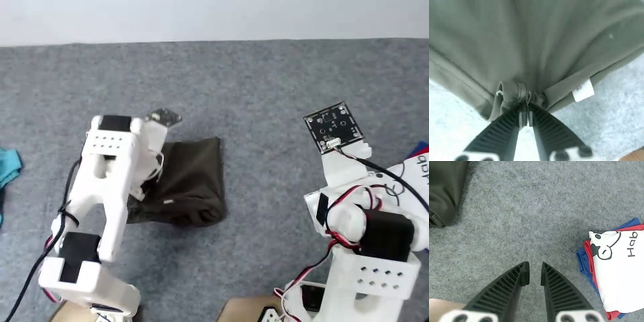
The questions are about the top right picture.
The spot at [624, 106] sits 20cm from the camera.
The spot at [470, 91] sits 16cm from the camera.
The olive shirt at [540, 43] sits 15cm from the camera.
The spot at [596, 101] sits 19cm from the camera.
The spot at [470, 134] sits 20cm from the camera.
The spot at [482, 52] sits 15cm from the camera.
